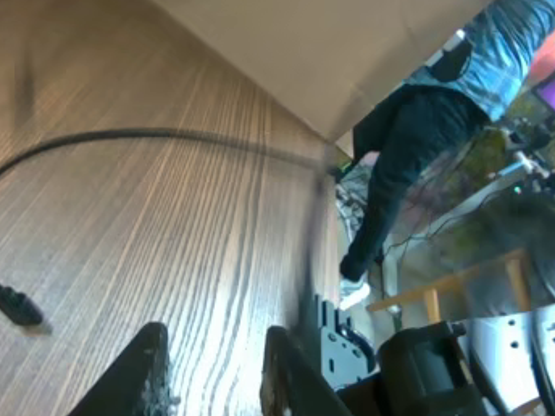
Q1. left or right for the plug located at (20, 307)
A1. left

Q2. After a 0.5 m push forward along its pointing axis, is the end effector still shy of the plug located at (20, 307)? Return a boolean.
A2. False

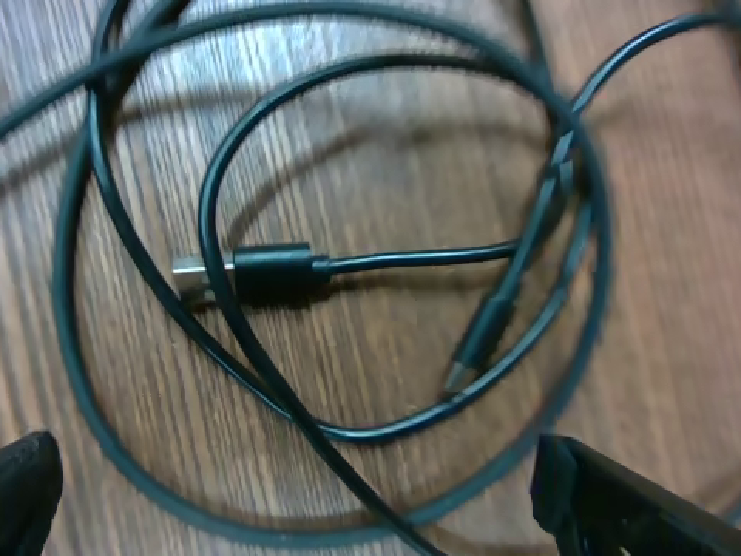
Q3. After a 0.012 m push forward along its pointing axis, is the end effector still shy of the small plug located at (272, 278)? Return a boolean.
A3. True

